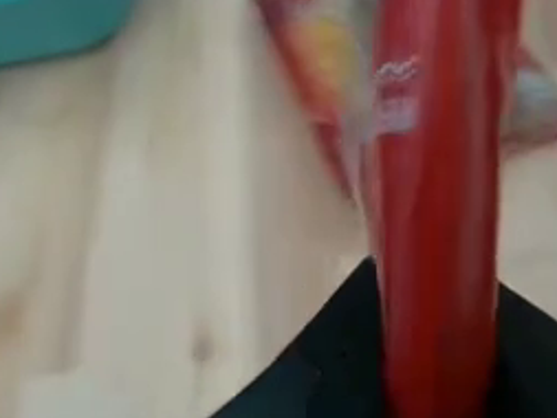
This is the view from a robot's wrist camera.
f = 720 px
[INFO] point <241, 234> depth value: 30.6 centimeters
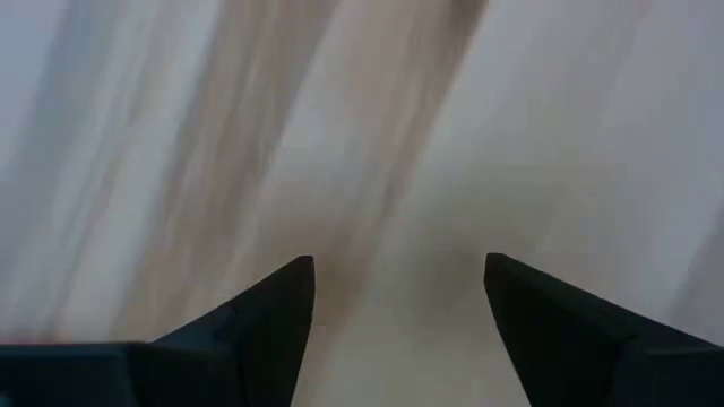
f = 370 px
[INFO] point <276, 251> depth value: 11.7 centimeters
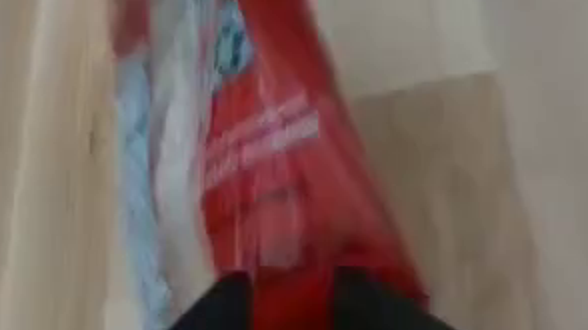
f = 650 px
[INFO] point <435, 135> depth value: 20.9 centimeters
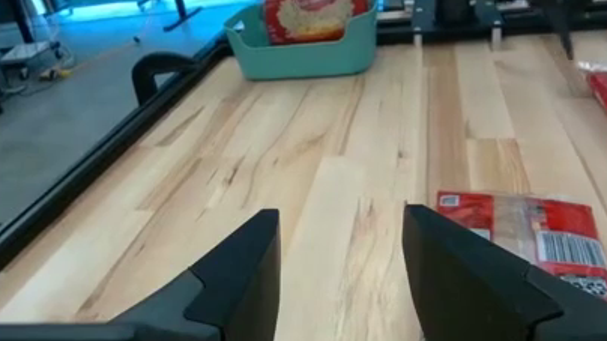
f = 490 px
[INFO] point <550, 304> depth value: 6.4 centimeters
